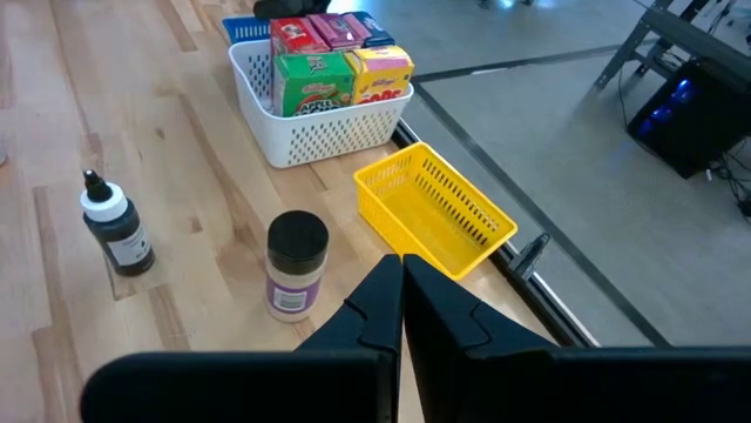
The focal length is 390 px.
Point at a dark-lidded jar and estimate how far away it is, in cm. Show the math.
Pixel: (298, 233)
Endpoints: (267, 264), (323, 267)
Span in pixels = √((323 - 267)² + (267 - 264)²) = 56 px
True span ≈ 4.2 cm
Distance from the camera = focal length × true span / span in pixels = 390 × 4.2 / 56 = 29.2 cm
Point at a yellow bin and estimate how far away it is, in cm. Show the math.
Pixel: (439, 222)
Endpoints: (373, 164), (481, 260)
Span in pixels = √((481 - 373)² + (260 - 164)²) = 144 px
True span ≈ 16.1 cm
Distance from the camera = focal length × true span / span in pixels = 390 × 16.1 / 144 = 43.6 cm
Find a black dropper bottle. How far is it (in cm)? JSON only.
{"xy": [110, 215], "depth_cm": 28.0}
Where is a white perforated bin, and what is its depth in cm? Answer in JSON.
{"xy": [306, 139], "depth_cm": 42.5}
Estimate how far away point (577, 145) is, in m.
2.148
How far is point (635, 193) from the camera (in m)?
1.977
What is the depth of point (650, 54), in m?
2.490
